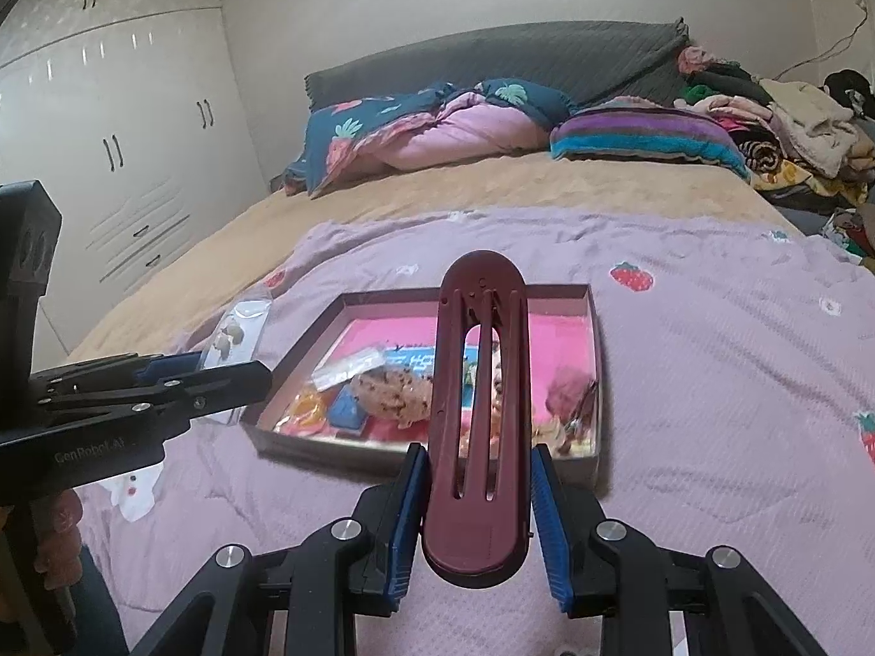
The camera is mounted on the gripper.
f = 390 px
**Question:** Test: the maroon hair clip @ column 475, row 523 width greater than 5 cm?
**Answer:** Nope.

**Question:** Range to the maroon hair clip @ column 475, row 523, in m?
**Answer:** Roughly 0.09 m.

